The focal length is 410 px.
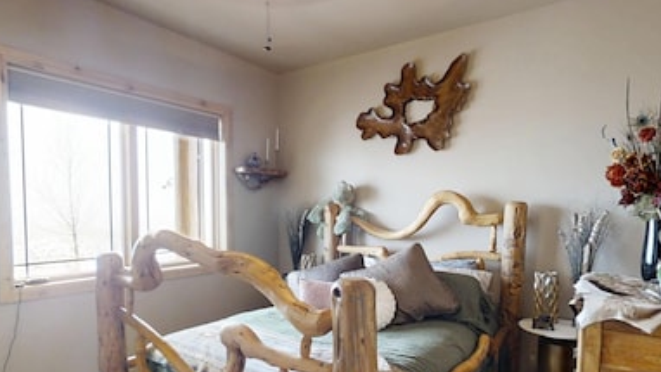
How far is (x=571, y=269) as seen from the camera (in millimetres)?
2505

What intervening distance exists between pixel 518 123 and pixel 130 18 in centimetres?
272

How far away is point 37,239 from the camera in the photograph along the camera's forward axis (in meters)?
2.50

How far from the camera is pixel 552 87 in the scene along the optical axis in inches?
108

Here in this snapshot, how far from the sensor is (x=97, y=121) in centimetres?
283

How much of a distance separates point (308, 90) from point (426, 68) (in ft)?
3.75

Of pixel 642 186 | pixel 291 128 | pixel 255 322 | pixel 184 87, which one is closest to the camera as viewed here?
pixel 642 186

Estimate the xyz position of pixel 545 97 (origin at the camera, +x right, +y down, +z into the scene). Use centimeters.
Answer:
(141, -56, 276)

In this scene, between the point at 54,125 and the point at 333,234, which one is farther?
the point at 333,234

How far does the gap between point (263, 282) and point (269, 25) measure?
90.1 inches

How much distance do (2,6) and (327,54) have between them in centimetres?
216

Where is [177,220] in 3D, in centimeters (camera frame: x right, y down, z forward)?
(-124, 30, 331)

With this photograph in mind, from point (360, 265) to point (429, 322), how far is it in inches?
28.3

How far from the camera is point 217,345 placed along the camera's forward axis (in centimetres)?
181

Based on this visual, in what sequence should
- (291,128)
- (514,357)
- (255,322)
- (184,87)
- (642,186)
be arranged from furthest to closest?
(291,128) → (184,87) → (514,357) → (255,322) → (642,186)

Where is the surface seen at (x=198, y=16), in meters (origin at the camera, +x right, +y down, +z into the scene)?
(-0.90, -1.13, 2.94)

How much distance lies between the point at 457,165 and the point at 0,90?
9.34 feet

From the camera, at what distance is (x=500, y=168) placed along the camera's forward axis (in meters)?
2.88

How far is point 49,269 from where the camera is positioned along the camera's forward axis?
2528 mm

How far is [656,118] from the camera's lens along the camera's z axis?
7.82 feet

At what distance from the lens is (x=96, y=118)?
2757mm

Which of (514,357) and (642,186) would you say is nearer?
(642,186)

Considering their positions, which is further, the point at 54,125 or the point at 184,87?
the point at 184,87
